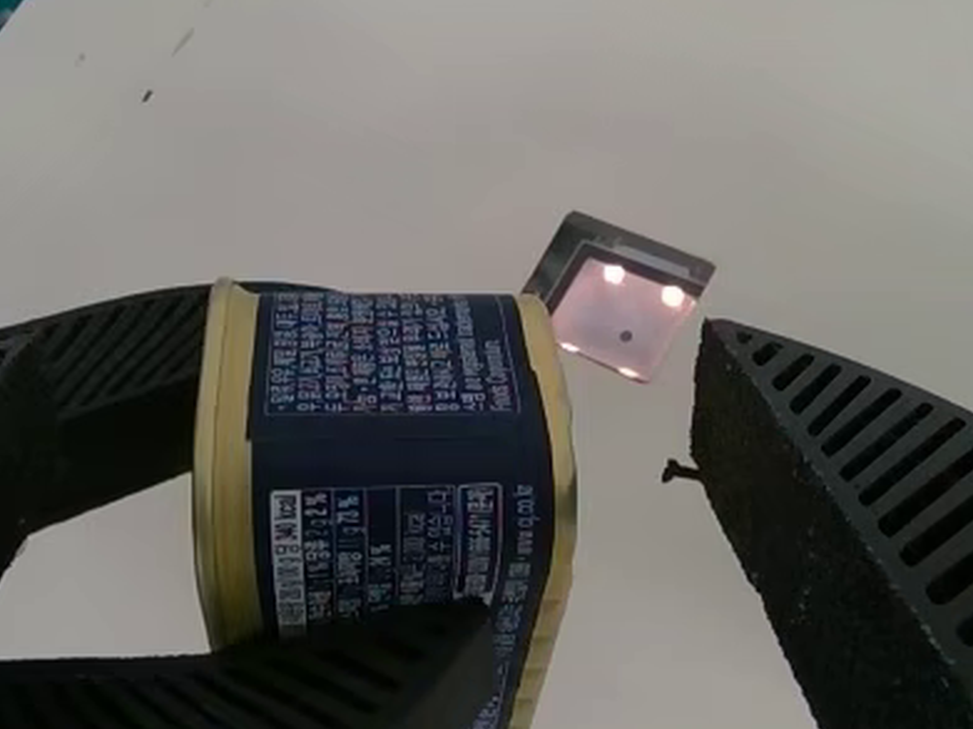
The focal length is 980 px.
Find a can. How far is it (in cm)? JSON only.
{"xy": [394, 441], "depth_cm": 12.8}
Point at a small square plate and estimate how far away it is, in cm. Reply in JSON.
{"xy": [625, 304], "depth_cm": 36.3}
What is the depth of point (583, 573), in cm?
33.3
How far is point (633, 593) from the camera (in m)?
0.324
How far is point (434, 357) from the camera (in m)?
0.138
